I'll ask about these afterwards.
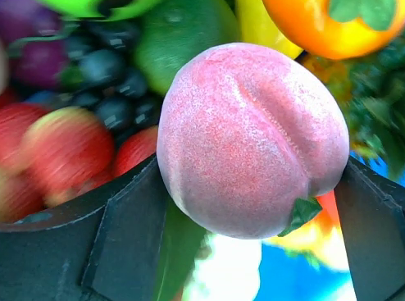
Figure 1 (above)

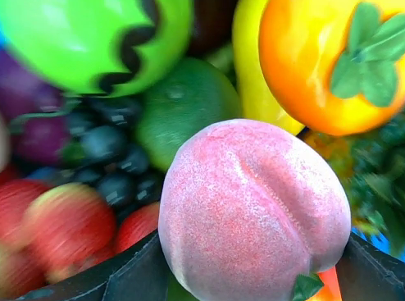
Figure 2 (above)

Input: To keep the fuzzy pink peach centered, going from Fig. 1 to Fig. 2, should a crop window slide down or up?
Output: down
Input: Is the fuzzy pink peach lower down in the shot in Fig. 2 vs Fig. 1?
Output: yes
